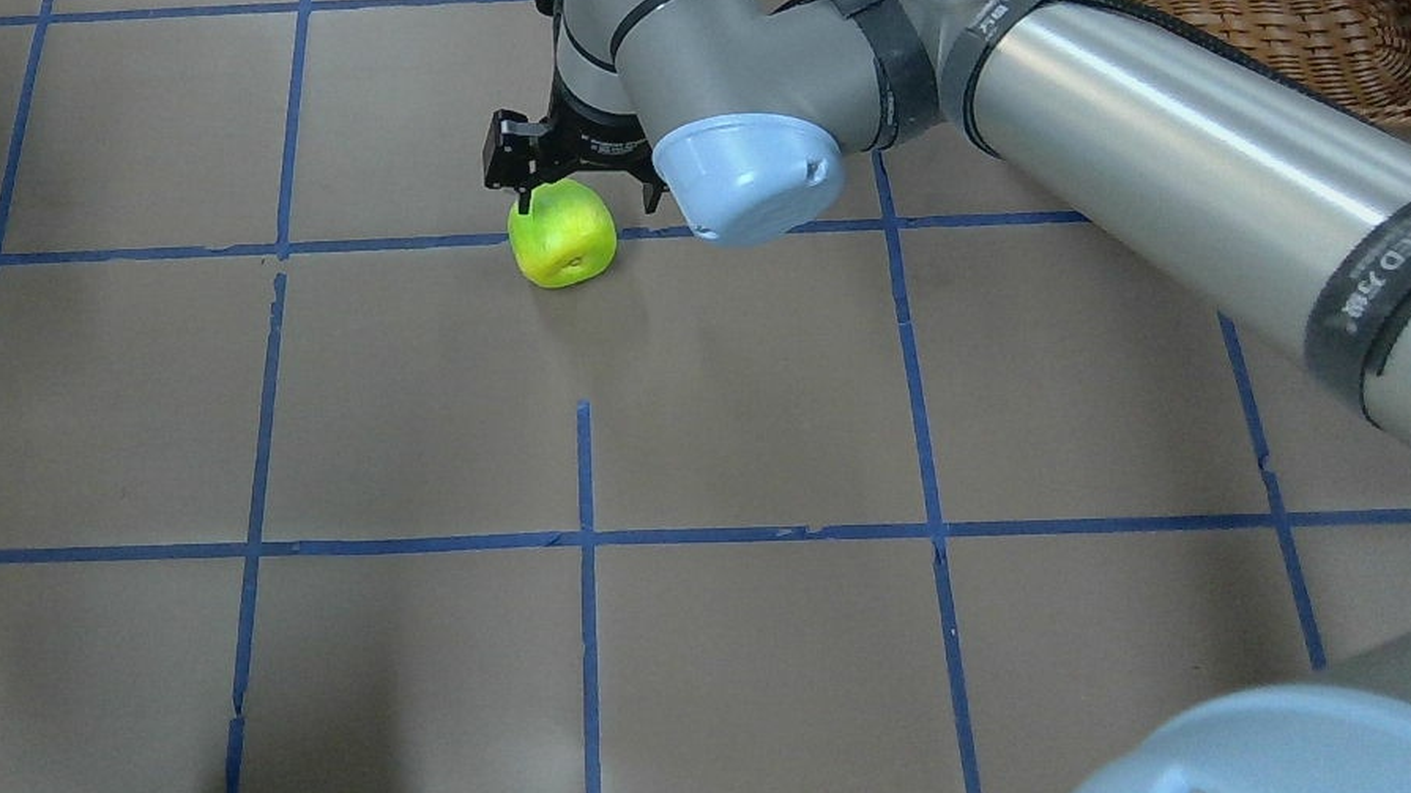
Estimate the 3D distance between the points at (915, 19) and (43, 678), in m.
0.710
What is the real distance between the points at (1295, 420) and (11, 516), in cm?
94.0
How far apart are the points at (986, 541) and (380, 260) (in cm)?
49.7
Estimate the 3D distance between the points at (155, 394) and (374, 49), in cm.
34.8
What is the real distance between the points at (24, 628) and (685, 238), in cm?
56.1
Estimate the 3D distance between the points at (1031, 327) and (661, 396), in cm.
28.5
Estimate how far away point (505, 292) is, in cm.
86.7
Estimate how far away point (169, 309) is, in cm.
87.6
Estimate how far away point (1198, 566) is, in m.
0.757
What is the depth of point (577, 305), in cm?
86.3
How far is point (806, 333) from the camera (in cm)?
84.2
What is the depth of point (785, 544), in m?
0.776
